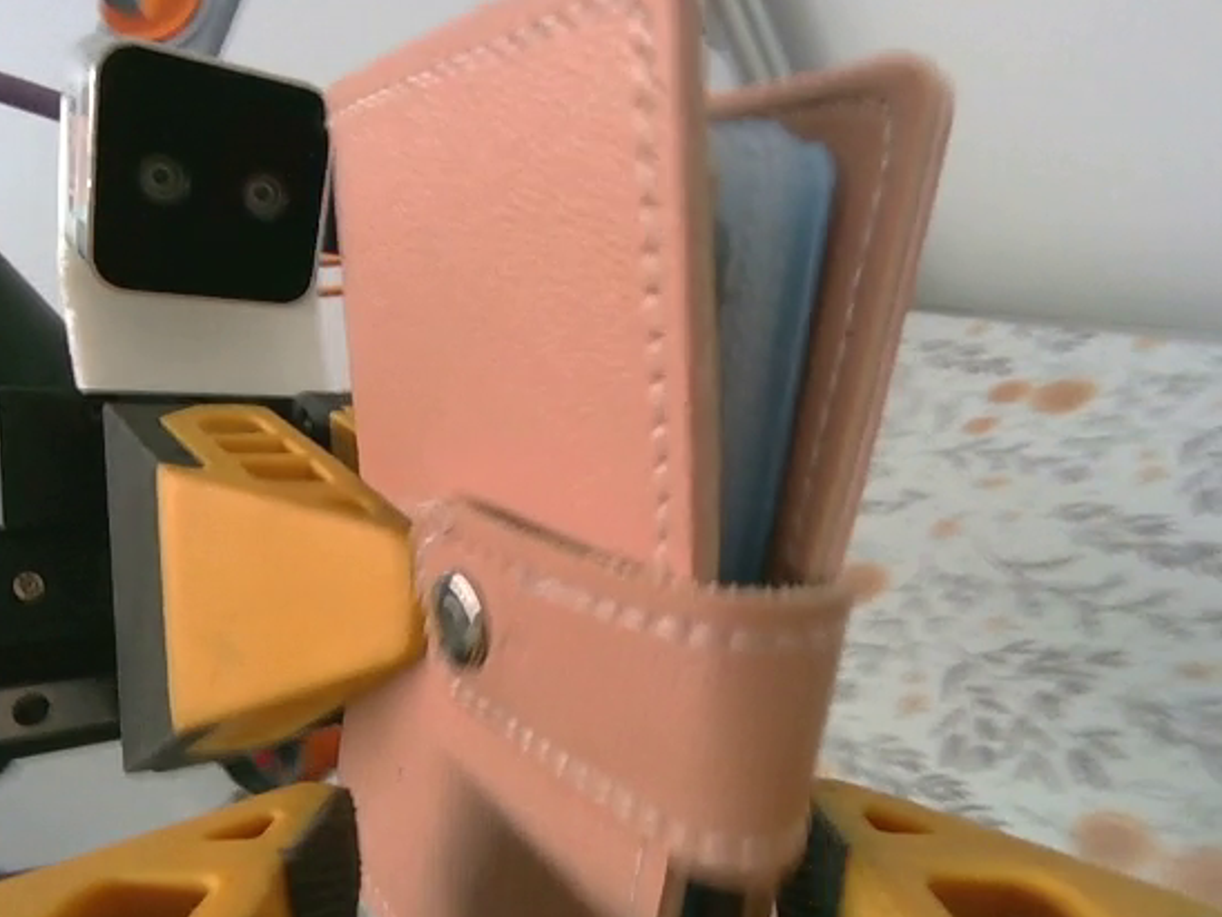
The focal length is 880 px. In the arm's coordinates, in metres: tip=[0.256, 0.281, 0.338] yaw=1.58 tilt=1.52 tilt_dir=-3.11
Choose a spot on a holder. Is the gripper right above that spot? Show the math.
Holder: at (516, 329)
Spot straight below the gripper: (567, 827)
Error right in the image ≈ 0.021 m, ignoring height (the point only appears left of the landing spot because of the viewpoint)
Error up in the image ≈ 0.014 m
Image right, in the arm's axes = (cos(yaw), sin(yaw)) = (cos(1.58), sin(1.58)) = (-0.009, 1.000)
Image up, in the arm's axes = (-sin(yaw), cos(yaw)) = (-1.000, -0.009)
Move = error right * image right + error up * image up = 0.021 * (-0.009, 1.000) + 0.014 * (-1.000, -0.009) = (-0.014, 0.021) m
New position = tip + move = (0.256, 0.281) + (-0.014, 0.021) = (0.242, 0.302) m
Distance to move = sqrt((-0.014)^2 + 0.021^2) = 0.025 m
Lined up (within 0.02 m)? 0.025 >= 0.02, so no
